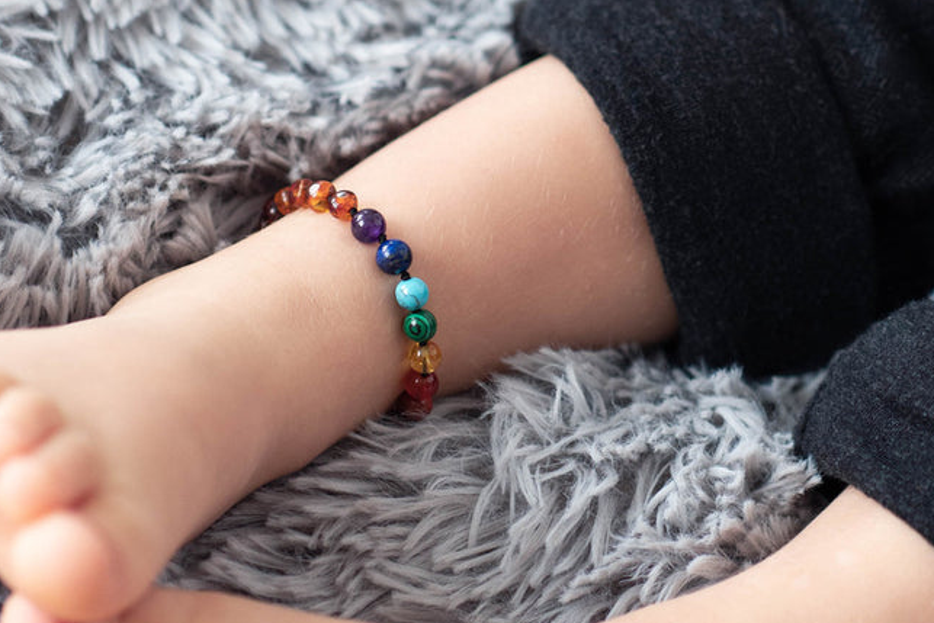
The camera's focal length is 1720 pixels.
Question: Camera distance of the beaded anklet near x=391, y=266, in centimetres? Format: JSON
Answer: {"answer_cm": 33.4}

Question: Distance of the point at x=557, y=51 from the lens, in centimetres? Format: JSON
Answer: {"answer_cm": 36.2}

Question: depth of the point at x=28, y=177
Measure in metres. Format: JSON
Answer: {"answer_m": 0.345}

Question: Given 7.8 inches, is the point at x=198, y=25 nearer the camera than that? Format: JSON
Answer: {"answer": false}

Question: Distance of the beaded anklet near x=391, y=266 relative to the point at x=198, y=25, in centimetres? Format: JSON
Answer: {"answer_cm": 7.9}

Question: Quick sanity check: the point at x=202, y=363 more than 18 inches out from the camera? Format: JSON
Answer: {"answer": false}

